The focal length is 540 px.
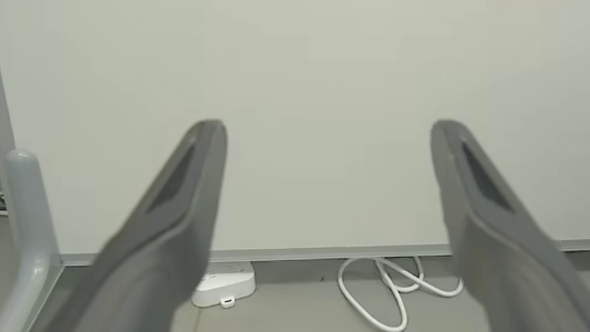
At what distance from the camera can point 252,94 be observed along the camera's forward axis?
68.6 centimetres

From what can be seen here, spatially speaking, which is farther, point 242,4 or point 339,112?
point 339,112

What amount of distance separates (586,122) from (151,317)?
0.76 m

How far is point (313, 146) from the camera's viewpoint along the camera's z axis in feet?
2.37

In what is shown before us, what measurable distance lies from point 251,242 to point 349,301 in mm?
172

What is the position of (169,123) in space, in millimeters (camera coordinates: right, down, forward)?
(-158, -56, 705)

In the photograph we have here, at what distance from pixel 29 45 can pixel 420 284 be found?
0.64m

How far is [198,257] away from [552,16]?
665mm

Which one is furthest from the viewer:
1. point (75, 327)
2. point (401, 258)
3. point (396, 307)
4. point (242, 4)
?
point (401, 258)

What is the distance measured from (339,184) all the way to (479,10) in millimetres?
299

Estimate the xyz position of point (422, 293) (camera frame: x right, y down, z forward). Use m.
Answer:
(0.197, 0.195, 0.840)

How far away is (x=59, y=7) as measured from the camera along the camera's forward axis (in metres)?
0.63

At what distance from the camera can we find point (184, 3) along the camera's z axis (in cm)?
62.6

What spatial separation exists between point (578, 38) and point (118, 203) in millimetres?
647

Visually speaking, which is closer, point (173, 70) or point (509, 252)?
point (509, 252)

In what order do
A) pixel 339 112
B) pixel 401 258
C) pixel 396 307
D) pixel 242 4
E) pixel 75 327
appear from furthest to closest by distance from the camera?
pixel 401 258 → pixel 396 307 → pixel 339 112 → pixel 242 4 → pixel 75 327

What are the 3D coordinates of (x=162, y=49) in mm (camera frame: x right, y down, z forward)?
(-159, -142, 655)

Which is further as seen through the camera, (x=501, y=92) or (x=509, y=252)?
(x=501, y=92)

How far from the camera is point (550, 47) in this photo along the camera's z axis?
2.138ft

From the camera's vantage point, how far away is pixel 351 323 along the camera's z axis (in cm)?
79.7

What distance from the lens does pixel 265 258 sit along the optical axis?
0.82 m

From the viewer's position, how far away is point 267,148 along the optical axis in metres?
0.72

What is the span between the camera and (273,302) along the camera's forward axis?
2.739 ft
